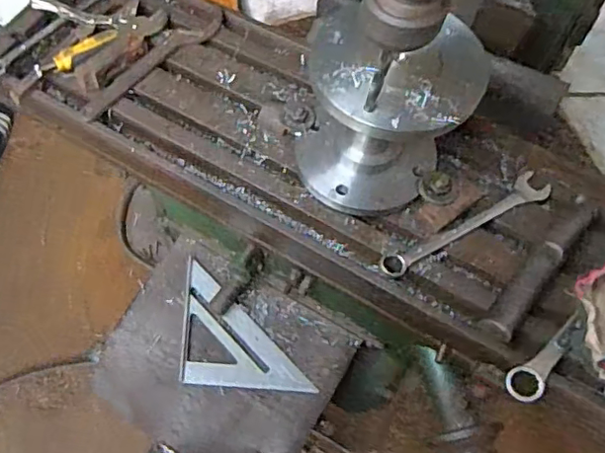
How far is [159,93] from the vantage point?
72.1 cm

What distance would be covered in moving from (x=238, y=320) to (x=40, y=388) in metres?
0.972

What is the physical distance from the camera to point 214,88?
2.420 feet

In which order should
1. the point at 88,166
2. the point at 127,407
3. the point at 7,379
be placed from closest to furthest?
the point at 127,407
the point at 7,379
the point at 88,166

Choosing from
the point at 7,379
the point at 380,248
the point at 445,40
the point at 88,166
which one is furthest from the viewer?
the point at 88,166

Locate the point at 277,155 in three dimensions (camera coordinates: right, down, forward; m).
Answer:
(-0.034, -0.087, 0.695)

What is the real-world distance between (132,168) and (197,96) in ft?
0.423

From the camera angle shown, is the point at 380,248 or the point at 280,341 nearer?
the point at 380,248

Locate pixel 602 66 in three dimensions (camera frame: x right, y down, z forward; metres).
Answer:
(0.821, -0.447, 1.766)

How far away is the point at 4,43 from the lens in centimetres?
73.7

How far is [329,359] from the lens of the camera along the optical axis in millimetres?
757

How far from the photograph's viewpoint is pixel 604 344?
2.029 ft

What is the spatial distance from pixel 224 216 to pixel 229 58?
0.217 metres

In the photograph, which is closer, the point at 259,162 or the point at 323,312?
the point at 259,162

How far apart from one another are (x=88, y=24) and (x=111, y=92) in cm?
10.9

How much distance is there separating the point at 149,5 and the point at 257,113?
23.5 cm

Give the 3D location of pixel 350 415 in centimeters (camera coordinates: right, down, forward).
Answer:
(11.0, 46.7, 140.9)

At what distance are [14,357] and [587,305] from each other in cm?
143.1

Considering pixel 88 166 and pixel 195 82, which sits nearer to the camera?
pixel 195 82

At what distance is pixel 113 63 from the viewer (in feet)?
2.342

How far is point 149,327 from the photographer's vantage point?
0.752 metres

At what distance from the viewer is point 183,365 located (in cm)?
71.3

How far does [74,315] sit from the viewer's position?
1.525 m
